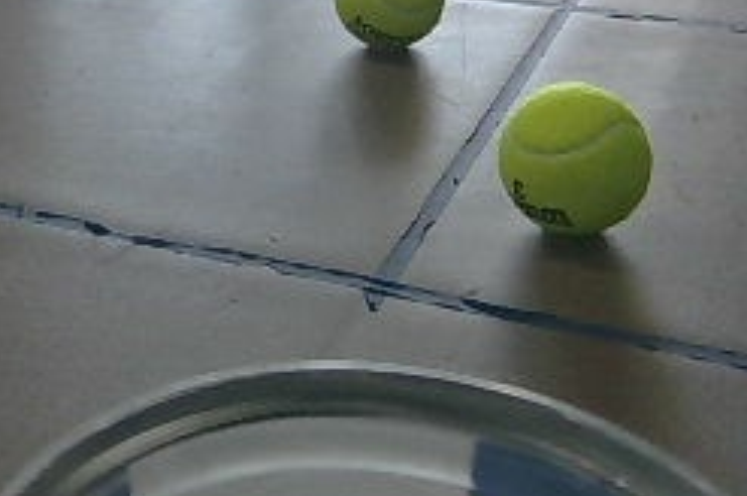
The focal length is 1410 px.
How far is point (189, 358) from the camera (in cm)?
54.1
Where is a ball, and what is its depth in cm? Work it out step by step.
Location: (573, 155)
Edges: (508, 192), (643, 124)
Span in the image = √((643 − 508)² + (192 − 124)²) = 151 px
True span ≈ 6.6 cm
Depth = focal length × true span / span in the image = 1410 × 6.6 / 151 = 61.6 cm
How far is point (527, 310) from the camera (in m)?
0.575
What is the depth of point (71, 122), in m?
0.759
